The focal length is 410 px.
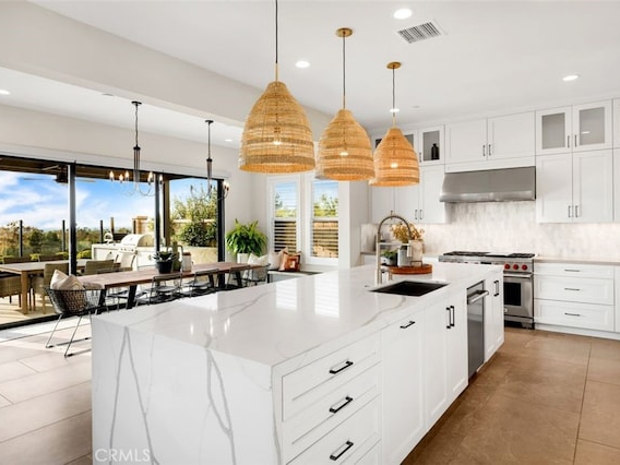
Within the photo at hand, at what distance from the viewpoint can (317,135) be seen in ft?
17.7

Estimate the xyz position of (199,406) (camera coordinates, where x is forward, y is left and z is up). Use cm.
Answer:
(151, 41, -64)

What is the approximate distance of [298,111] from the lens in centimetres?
229

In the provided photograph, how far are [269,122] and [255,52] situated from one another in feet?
5.35

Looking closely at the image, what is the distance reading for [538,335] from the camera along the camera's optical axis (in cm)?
488

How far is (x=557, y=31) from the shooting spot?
10.6 feet

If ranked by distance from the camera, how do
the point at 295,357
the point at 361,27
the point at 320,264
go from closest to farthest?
the point at 295,357 → the point at 361,27 → the point at 320,264

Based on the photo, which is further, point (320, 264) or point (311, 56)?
point (320, 264)

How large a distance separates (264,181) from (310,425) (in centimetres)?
727

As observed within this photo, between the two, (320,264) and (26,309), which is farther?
(320,264)

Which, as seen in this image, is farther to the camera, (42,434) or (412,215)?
(412,215)

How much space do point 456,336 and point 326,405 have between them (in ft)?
5.48

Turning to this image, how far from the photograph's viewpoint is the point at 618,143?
4.74m

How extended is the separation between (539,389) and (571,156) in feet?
10.0

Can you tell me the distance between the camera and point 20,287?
5.50 metres

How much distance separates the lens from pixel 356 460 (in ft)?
5.65

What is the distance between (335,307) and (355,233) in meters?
4.07

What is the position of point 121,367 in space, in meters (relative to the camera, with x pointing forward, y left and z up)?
(1.81, 0.84, -0.60)

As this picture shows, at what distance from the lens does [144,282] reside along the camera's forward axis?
456 cm

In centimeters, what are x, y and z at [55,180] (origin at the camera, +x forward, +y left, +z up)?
(580, 365, 74)

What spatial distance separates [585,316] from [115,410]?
505 centimetres

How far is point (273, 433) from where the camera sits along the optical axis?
131 cm

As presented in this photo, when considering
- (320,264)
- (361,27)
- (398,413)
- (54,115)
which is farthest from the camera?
(320,264)
